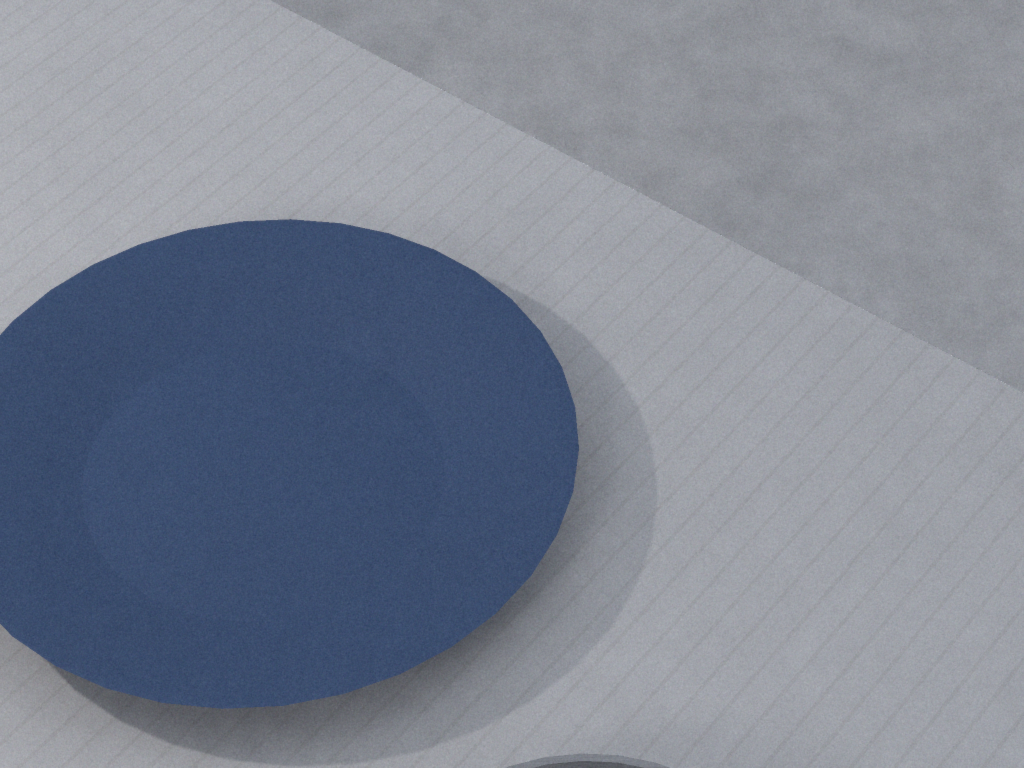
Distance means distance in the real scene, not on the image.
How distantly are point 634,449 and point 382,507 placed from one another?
0.11 m

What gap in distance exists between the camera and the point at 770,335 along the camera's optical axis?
3.356 ft

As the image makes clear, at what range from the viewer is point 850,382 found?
3.295 ft

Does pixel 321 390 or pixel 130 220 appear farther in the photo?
pixel 130 220

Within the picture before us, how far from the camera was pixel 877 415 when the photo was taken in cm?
99.2

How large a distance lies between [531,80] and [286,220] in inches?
60.45

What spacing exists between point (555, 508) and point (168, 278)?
0.21m

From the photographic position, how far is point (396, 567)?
0.94 meters

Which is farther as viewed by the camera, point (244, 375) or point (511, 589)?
point (244, 375)

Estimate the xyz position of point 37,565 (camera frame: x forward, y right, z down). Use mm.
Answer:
(928, -184, 70)

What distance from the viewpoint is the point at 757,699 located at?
2.947ft

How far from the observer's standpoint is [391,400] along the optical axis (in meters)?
0.99

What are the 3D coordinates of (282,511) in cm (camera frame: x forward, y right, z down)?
(95.6, -9.1, 5.1)

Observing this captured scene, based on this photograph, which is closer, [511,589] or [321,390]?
[511,589]

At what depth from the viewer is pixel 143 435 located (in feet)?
3.23

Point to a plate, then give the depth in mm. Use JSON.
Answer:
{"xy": [272, 463], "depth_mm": 973}

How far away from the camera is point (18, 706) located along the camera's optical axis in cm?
90.0

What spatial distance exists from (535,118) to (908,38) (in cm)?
42.2
